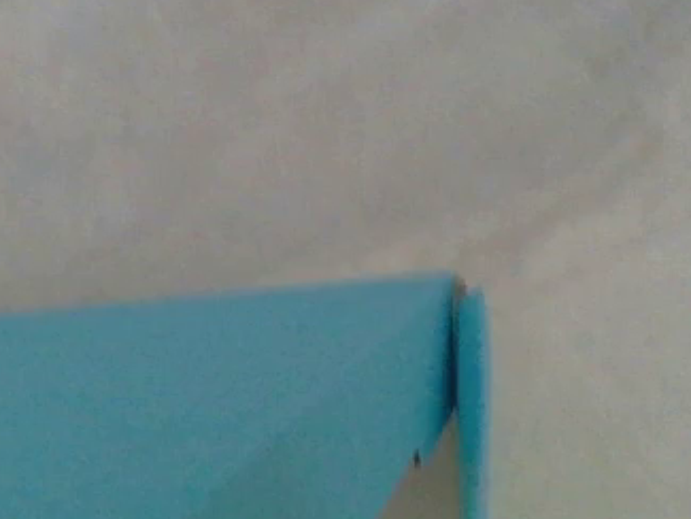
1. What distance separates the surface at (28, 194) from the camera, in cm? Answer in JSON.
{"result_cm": 24.2}
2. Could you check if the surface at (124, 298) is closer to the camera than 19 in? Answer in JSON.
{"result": true}
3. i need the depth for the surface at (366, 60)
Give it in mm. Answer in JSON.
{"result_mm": 226}
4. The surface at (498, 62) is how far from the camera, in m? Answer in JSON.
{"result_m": 0.218}
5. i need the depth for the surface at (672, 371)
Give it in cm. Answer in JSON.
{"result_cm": 19.7}
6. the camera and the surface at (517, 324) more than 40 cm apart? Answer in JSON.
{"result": false}
